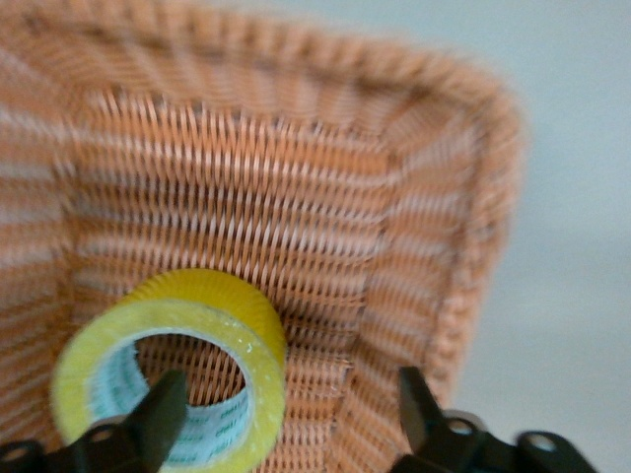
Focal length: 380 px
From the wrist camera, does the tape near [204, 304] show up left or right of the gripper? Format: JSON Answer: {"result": "left"}
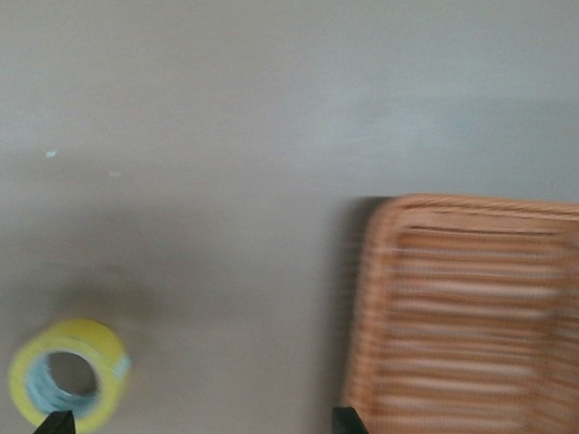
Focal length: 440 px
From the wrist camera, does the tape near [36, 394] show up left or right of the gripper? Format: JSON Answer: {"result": "left"}
